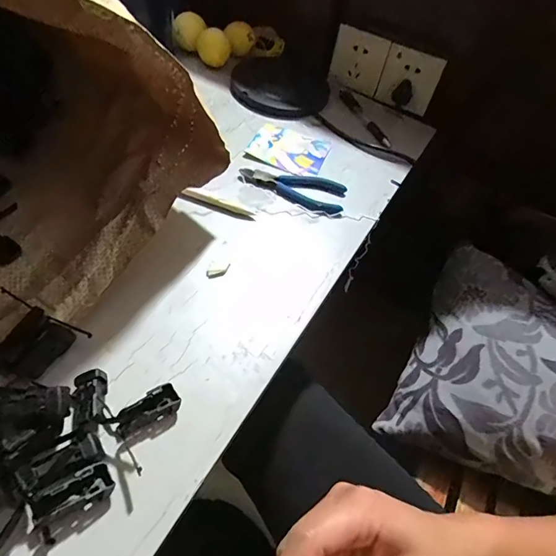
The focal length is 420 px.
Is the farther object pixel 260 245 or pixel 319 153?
pixel 319 153

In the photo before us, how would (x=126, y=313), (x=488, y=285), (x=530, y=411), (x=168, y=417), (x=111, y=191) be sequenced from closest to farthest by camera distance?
(x=168, y=417) < (x=126, y=313) < (x=111, y=191) < (x=530, y=411) < (x=488, y=285)

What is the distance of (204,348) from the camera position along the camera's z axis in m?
0.362

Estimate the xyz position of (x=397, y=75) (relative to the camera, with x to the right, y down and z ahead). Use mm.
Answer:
(192, -326, 677)

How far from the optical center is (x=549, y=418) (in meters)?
0.505

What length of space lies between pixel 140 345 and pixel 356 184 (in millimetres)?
327

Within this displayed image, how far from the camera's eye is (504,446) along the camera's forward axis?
20.31 inches

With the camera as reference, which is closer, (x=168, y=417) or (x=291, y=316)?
(x=168, y=417)

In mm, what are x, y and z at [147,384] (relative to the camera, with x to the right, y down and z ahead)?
(-104, 85, 334)

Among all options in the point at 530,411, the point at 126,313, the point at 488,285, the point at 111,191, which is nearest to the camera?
the point at 126,313

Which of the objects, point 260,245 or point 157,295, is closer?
point 157,295

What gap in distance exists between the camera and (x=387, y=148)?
58.3 centimetres

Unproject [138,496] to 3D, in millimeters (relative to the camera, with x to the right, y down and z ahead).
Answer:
(-95, 149, 286)

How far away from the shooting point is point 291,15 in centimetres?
70.1

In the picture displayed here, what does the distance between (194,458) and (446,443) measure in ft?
1.224

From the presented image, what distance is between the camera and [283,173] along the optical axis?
0.515 m

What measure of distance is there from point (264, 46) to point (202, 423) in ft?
2.017

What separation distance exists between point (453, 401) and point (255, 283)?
1.037 feet

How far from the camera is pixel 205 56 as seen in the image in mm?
645

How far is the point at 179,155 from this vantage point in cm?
41.8

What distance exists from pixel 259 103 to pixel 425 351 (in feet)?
1.418

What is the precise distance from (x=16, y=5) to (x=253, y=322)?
0.312 m

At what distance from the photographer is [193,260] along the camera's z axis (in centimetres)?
41.8
